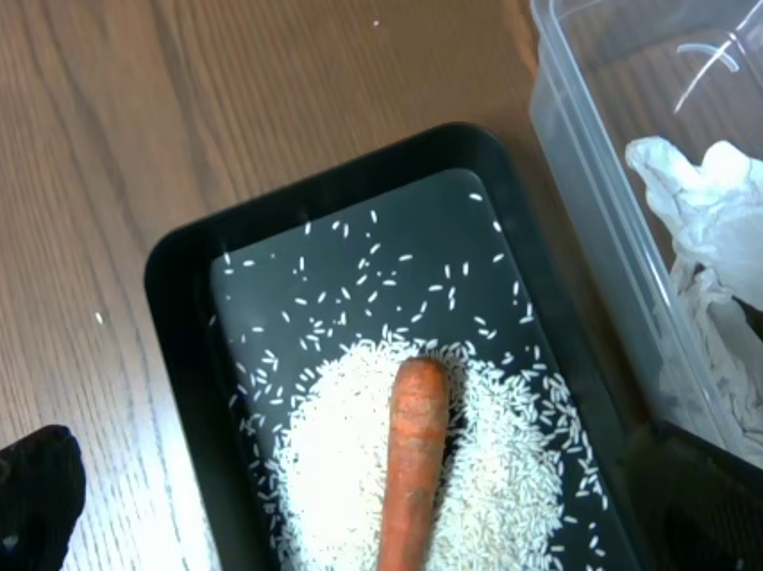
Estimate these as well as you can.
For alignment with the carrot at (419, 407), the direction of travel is right.
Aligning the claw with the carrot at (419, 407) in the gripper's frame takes 3.2 cm to the right and 11.0 cm down.
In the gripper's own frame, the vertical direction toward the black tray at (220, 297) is down.
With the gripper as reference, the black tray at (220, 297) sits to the left.
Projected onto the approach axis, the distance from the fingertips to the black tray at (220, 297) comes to 20.4 cm.
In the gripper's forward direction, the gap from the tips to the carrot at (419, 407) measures 13.7 cm.
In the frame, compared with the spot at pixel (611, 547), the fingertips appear higher.
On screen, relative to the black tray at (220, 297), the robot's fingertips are lower.
